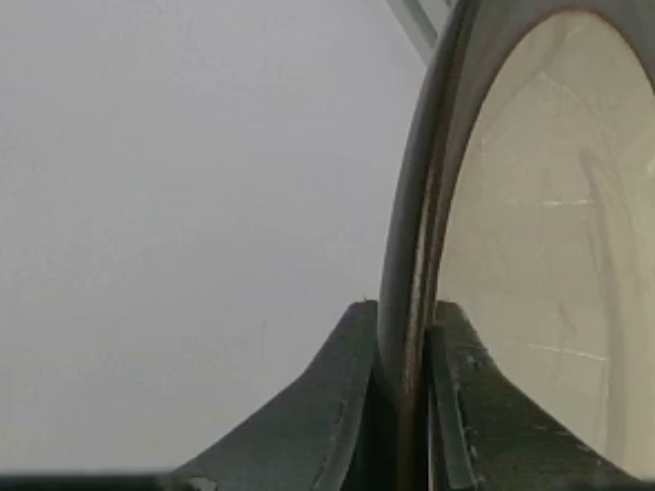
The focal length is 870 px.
(1) Does pixel 565,267 or pixel 285,441 sit farther from the camera? Tell me briefly.
Solution: Pixel 565,267 is the farther one.
(2) Okay, pixel 347,287 versus pixel 325,463: which one's closer to the camera? Tell me briefly.
Solution: Closer: pixel 325,463
(3) Please compute the straight-line distance between pixel 285,441 and pixel 325,463. Give it in cm. Tell me briefly.
Solution: They're about 0.8 centimetres apart.
(4) In terms of distance to the camera, which is greater: pixel 318,41 or pixel 611,407? Tell me briefly.
Solution: Pixel 318,41 is further.
(5) Pixel 565,267 is how far from pixel 347,287 in cm? Tell me briefly.
Solution: About 25.6 centimetres.
(6) Give the depth of pixel 323,103 relative to the camera. Give it in cm. Tell me briefly.
Solution: Depth: 45.9 centimetres.
(7) How far is it from pixel 318,41 over to pixel 323,103 in cm? Tell me briefly.
Solution: ~3.4 centimetres
